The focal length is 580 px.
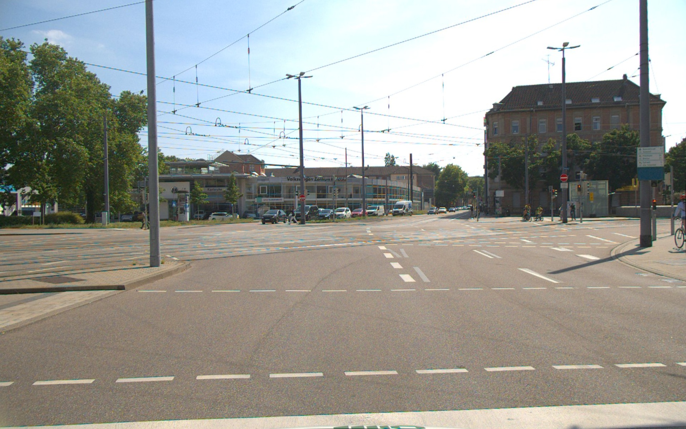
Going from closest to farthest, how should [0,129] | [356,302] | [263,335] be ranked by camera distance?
1. [263,335]
2. [356,302]
3. [0,129]

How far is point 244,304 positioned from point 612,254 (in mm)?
15106

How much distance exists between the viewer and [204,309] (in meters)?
8.98

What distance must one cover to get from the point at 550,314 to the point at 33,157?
216 ft

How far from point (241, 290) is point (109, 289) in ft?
8.00

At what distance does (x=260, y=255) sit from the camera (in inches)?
743

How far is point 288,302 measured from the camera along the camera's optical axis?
969cm

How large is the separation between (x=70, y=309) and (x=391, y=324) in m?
4.87

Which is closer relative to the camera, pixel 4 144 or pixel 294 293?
pixel 294 293

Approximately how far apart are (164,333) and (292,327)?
1610mm

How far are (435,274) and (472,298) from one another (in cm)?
389

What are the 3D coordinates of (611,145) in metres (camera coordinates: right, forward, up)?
(35.08, 77.04, 8.31)

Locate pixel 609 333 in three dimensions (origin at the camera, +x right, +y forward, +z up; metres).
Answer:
(3.33, 7.35, -1.48)

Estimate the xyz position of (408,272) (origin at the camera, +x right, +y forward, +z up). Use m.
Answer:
(1.53, 14.73, -1.49)

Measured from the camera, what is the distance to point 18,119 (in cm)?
5616

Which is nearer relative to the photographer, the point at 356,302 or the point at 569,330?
the point at 569,330

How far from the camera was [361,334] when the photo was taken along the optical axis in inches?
286

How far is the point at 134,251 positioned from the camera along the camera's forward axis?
72.9 ft

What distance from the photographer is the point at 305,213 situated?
55.8 meters

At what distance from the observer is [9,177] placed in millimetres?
68012

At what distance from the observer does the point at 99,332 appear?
732 cm

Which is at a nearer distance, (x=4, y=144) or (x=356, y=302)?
(x=356, y=302)

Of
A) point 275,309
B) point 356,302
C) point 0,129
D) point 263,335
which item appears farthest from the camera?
point 0,129
